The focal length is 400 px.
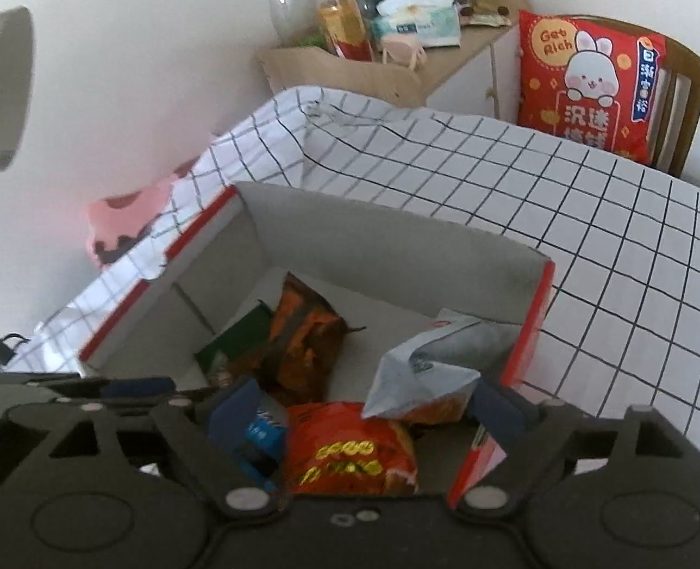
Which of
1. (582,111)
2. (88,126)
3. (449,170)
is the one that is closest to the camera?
(449,170)

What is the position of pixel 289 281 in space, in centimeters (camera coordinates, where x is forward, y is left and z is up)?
(33.5, 5.1, 0.3)

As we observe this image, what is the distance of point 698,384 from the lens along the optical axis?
0.22 meters

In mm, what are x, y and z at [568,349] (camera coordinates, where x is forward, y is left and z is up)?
(281, -171, -51)

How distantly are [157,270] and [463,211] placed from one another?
298 millimetres

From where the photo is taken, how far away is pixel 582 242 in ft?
1.11

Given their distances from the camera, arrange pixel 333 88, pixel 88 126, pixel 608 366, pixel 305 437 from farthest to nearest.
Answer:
pixel 333 88 > pixel 88 126 > pixel 608 366 > pixel 305 437

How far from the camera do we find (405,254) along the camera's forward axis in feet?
0.95

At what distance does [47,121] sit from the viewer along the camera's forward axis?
1.445 feet

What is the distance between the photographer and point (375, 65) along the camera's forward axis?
0.55 metres

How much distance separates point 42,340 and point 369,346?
0.38 m

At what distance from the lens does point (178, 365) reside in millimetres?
346

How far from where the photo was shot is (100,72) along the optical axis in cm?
47.2

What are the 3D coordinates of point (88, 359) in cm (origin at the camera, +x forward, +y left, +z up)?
(26.0, 20.1, -5.6)

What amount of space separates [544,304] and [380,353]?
147mm

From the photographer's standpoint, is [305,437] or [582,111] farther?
[582,111]

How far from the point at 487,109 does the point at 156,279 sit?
0.72m

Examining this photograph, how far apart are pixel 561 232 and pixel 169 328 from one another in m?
0.37

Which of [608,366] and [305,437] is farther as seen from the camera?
[608,366]

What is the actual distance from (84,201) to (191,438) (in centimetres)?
63.1

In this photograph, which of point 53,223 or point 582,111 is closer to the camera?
point 53,223

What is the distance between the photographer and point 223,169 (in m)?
0.54

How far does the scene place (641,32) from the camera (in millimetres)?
597
